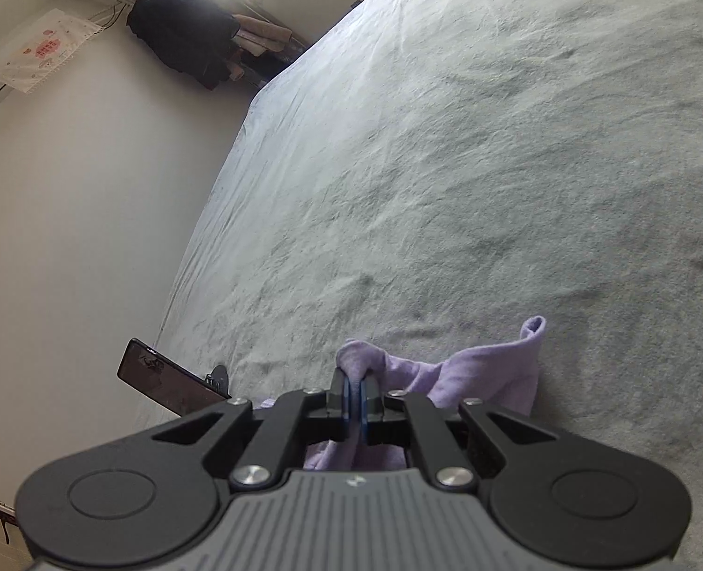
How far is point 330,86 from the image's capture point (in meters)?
0.703

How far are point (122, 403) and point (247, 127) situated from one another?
140.3 cm

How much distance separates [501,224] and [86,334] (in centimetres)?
174.5

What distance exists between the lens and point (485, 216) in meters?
0.237

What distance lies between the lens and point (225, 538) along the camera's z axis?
0.040 meters

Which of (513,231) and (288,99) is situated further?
(288,99)

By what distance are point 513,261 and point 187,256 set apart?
3.748 feet

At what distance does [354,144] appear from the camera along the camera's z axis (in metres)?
0.456

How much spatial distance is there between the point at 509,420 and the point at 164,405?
0.490 meters

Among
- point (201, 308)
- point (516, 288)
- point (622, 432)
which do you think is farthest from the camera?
point (201, 308)

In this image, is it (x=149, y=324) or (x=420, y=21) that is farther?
(x=149, y=324)

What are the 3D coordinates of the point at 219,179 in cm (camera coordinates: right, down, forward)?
(-54.1, -43.9, 130.9)

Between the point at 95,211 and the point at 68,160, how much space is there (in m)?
0.376

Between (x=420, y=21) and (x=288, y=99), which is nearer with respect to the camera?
(x=420, y=21)

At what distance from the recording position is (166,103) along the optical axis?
184.8cm

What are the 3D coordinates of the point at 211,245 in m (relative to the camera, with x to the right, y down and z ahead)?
(-0.376, -0.109, 0.879)

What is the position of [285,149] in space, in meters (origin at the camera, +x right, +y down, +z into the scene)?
(-0.147, -0.300, 0.718)

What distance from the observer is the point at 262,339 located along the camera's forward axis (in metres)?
0.425

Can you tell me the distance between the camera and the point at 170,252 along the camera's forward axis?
1.716 meters

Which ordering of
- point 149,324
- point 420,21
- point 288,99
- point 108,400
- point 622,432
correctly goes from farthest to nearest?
1. point 149,324
2. point 108,400
3. point 288,99
4. point 420,21
5. point 622,432

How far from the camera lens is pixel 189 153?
192.0 centimetres

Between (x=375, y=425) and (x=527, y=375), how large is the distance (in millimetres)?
84

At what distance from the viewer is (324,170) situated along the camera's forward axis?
1.630 feet
